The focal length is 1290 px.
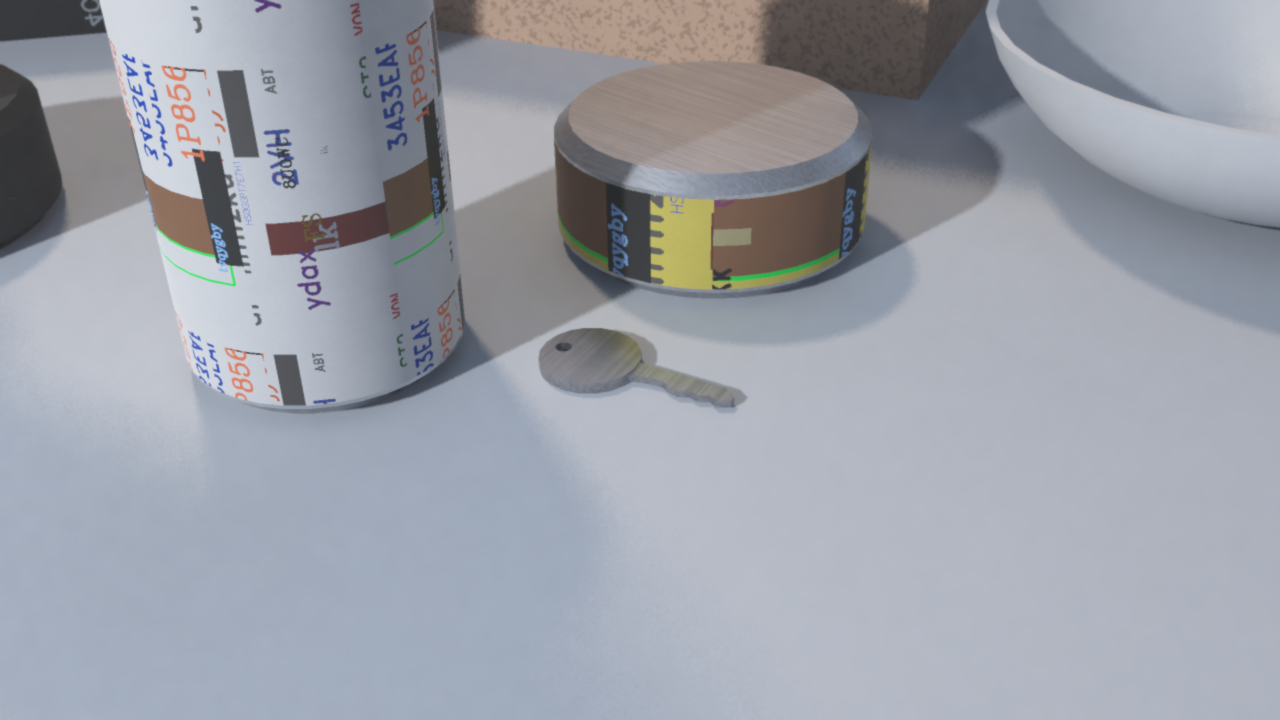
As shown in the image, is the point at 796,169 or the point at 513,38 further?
the point at 513,38

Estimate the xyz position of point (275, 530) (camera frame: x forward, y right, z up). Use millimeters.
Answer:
(257, -73, -34)

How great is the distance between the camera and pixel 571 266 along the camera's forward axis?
0.346 meters

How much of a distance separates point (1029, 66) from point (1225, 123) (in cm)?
10.3

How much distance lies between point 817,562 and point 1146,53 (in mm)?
270

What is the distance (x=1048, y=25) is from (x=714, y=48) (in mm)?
114

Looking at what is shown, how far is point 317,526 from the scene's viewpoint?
0.258m

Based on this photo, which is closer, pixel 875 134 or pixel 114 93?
pixel 875 134

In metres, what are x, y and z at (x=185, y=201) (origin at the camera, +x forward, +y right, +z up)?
(0.262, -0.092, 0.032)

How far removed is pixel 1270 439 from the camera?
10.96 inches

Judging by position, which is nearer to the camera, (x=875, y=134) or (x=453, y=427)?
(x=453, y=427)

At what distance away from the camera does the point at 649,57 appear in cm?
47.5

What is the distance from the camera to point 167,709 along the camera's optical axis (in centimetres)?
21.9

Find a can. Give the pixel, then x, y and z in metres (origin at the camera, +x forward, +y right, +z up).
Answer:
(712,178), at (0.312, 0.018, 0.044)

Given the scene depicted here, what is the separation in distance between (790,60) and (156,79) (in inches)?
10.09

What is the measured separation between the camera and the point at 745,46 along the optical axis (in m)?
0.457

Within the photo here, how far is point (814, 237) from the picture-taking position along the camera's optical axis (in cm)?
32.6

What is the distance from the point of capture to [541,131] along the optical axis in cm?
42.3
